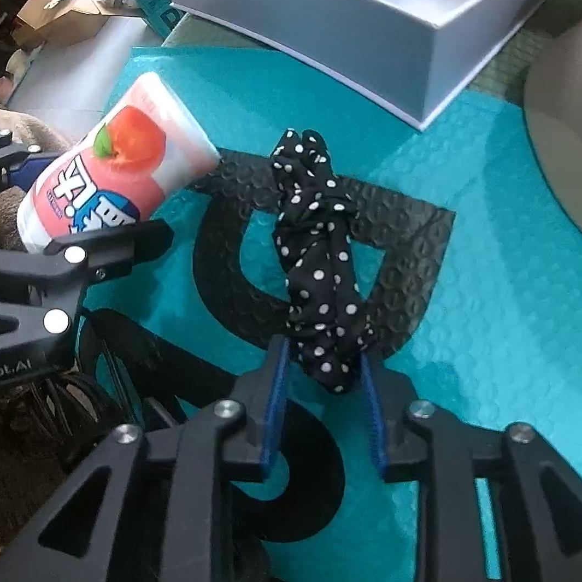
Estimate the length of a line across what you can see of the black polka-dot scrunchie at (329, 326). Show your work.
True size: about 2.7 cm
Edge pixels: (281, 265), (351, 256)
Apparent size = sqrt((351 - 281)^2 + (265 - 256)^2) = 71 px
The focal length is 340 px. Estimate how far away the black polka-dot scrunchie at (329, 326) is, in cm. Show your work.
Distance from the camera = focal length * true size / apparent size = 340 * 2.7 / 71 = 12.9 cm
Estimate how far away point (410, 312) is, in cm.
12.8
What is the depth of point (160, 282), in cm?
15.4
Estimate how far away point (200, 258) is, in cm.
15.1
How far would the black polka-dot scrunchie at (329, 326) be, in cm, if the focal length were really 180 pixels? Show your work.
Distance from the camera = focal length * true size / apparent size = 180 * 2.7 / 71 = 6.8 cm
